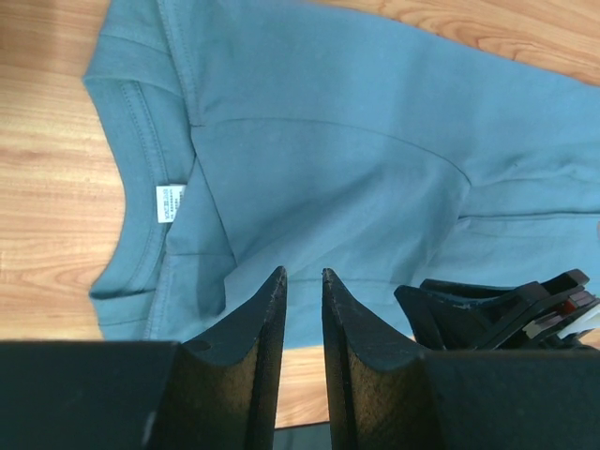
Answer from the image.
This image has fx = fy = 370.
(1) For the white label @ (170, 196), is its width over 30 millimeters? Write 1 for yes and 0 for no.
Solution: 0
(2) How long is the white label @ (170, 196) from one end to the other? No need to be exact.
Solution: 25 millimeters.
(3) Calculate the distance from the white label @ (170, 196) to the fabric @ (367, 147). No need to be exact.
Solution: Just about 148 millimeters.
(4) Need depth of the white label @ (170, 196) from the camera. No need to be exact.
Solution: Around 245 millimeters.
